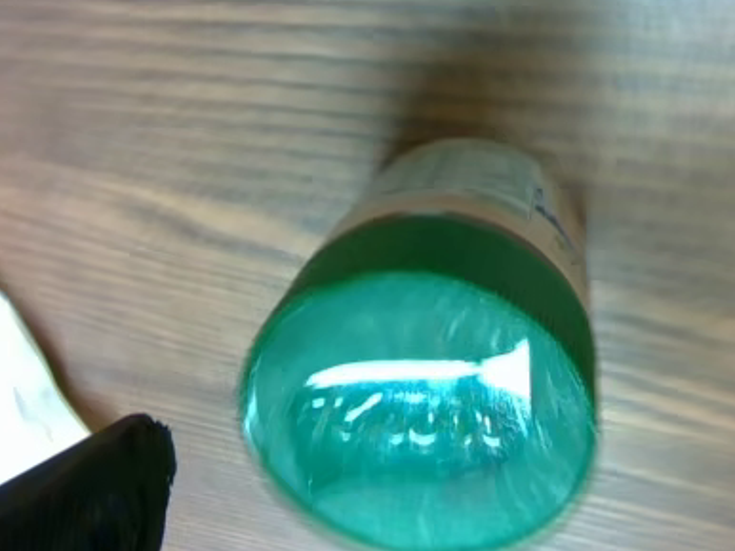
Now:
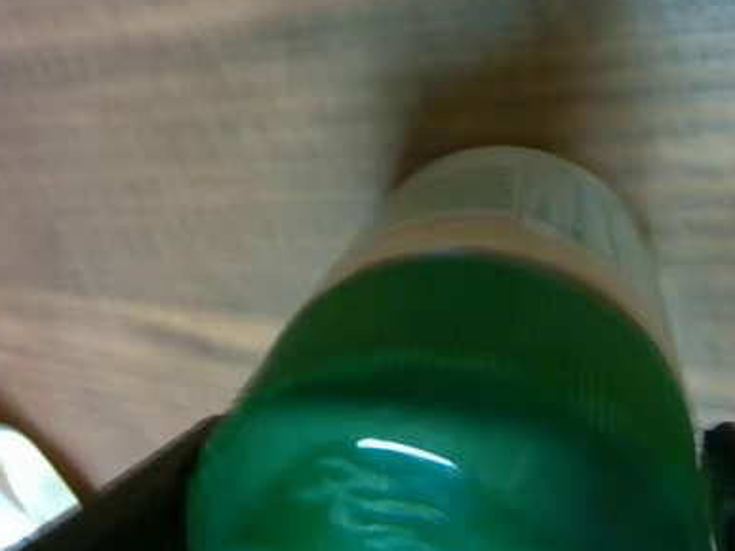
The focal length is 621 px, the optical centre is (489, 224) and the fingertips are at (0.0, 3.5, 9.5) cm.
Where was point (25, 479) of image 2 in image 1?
out of view
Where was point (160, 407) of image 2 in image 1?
[136, 281]
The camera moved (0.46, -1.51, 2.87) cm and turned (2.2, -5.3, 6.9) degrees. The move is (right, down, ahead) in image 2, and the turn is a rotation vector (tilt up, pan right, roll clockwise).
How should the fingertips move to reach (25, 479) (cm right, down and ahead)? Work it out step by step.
In image 1: out of view, so can't triangulate
Depth by eye ≈ 18.7 cm
Right of the camera ≈ -14.2 cm
Down from the camera ≈ 7.8 cm
Offset = (right, down, depth) - fingertips = (-14.2, 7.8, 18.7) - (0.0, 3.5, 9.5) = (-14.2, 4.3, 9.2) cm
If I closed now, would that point be between the fingertips? no
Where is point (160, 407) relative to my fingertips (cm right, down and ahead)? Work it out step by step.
In image 1: (136, 281)
Lens distortion: small
Without the rotation = (136, 281) rotated by (-2.2, 5.3, -6.9) degrees = (217, 339)
Shift in y = 339 - 407 = -68 px
Pixels from centre = 339 - 224 = 115 px
Depth = (focal length * move down - pixels from centre * move ahead) / shift = (621 * (-1.51) - 115 * 2.87) / (-68) = (-937.71 - 330.05) / (-68) = -1267.76 / (-68) = 18.6 cm
Right of the camera = (x - centre x) * depth / focal length = (160 - 489) * 18.6 / 621 = -9.9 cm
Down from the camera = (y - centre y) * depth / focal length = (407 - 224) * 18.6 / 621 = 5.5 cm
Offset = (right, down, depth) - fingertips = (-9.9, 5.5, 18.6) - (0.0, 3.5, 9.5) = (-9.9, 2.0, 9.1) cm
If I closed now, would that point be between the fingertips? no
